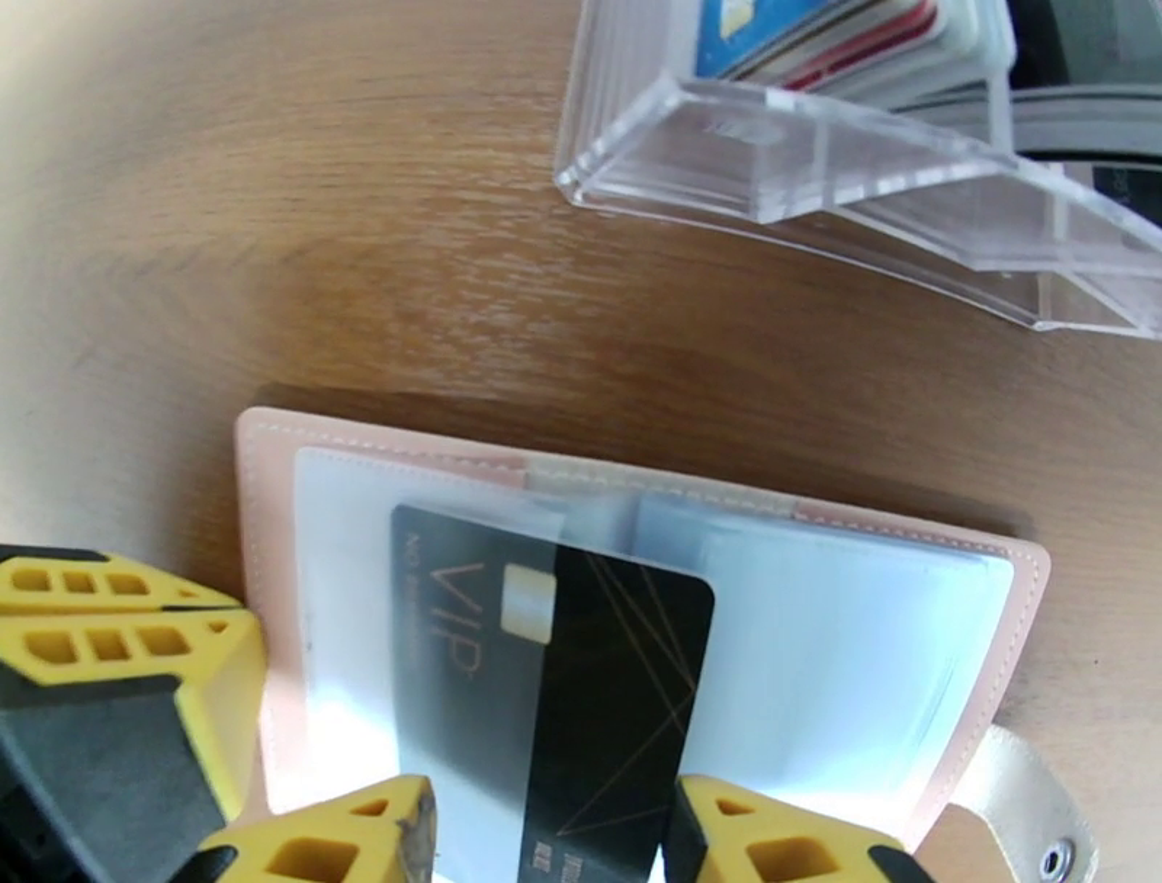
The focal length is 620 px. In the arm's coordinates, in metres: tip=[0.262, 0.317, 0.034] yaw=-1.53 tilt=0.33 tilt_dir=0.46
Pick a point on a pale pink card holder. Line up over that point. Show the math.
Pale pink card holder: at (276, 481)
Spot straight below the gripper: (593, 756)
Gap right in the image ≈ -0.065 m
Gap up in the image ≈ 0.045 m
Image right, in the arm's axes = (cos(yaw), sin(yaw)) = (cos(-1.53), sin(-1.53)) = (0.041, -0.999)
Image up, in the arm's axes = (-sin(yaw), cos(yaw)) = (0.999, 0.041)
Move = gap right × image right + gap up × image up = -0.065 × (0.041, -0.999) + 0.045 × (0.999, 0.041) = (0.042, 0.067) m
Goal = tip + move = (0.262, 0.317) + (0.042, 0.067) = (0.304, 0.384) m
Distance to move = √(0.042² + 0.067²) = 0.079 m
Already lined up (within 0.02 m)? 0.079 ≥ 0.02, so no
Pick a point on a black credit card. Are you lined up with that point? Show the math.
Black credit card: at (581, 655)
Spot straight below the gripper: (593, 756)
Gap right in the image ≈ -0.002 m
Gap up in the image ≈ 0.020 m
Image right, in the arm's axes = (cos(yaw), sin(yaw)) = (cos(-1.53), sin(-1.53)) = (0.041, -0.999)
Image up, in the arm's axes = (-sin(yaw), cos(yaw)) = (0.999, 0.041)
Move = gap right × image right + gap up × image up = -0.002 × (0.041, -0.999) + 0.020 × (0.999, 0.041) = (0.020, 0.003) m
Goal = tip + move = (0.262, 0.317) + (0.020, 0.003) = (0.282, 0.320) m
Distance to move = √(0.020² + 0.003²) = 0.02022 m
Lined up (within 0.02 m)? 0.02022 ≥ 0.02, so no
